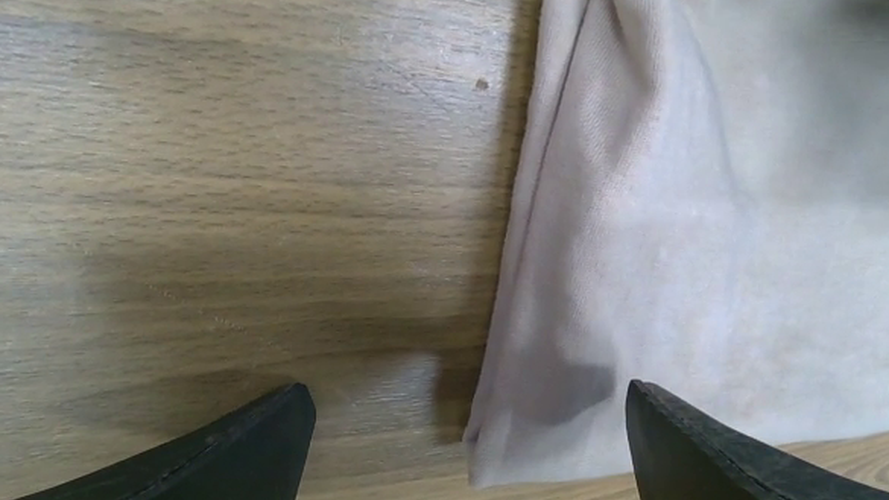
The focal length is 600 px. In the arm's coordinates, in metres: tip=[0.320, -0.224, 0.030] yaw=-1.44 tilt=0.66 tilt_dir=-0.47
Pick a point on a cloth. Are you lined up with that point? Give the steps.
Cloth: at (740, 230)
Spot straight below the gripper: (442, 365)
Offset right in the picture ≈ 0.091 m
Offset up in the picture ≈ 0.032 m
Picture right, in the arm's axes = (cos(yaw), sin(yaw)) = (cos(-1.44), sin(-1.44)) = (0.130, -0.991)
Picture up, in the arm's axes = (-sin(yaw), cos(yaw)) = (0.991, 0.130)
Move = offset right × picture right + offset up × picture up = 0.091 × (0.130, -0.991) + 0.032 × (0.991, 0.130) = (0.044, -0.086) m
Target = tip + move = (0.320, -0.224) + (0.044, -0.086) = (0.364, -0.310) m
Length of the move = √(0.044² + (-0.086)²) = 0.097 m
Lined up (within 0.02 m)? 0.097 ≥ 0.02, so no
